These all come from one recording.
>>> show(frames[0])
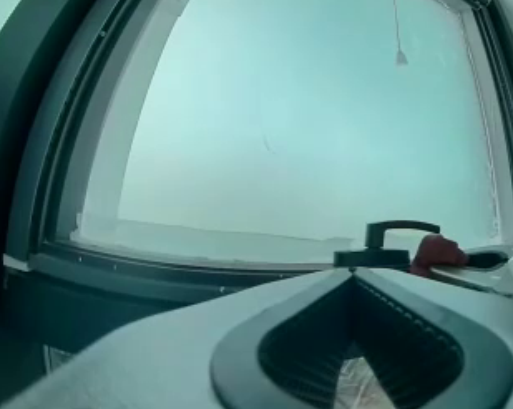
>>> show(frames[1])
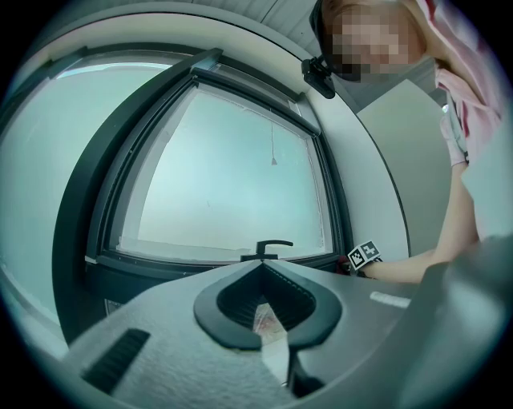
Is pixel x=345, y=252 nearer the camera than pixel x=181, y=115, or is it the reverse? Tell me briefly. Pixel x=181, y=115 is closer to the camera.
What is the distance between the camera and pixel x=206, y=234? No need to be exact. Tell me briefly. It's roughly 31 centimeters from the lens.
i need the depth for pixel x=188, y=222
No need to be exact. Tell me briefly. About 30 centimeters.
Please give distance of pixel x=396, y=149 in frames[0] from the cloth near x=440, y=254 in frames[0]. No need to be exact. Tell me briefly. 21 centimeters or so.
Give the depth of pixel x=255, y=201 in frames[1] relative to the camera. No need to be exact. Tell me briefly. Pixel x=255, y=201 in frames[1] sits about 42 centimeters away.
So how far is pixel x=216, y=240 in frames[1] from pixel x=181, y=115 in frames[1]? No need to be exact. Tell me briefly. That's roughly 49 centimeters.
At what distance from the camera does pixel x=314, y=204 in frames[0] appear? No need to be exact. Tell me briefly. Somewhere near 35 centimeters.
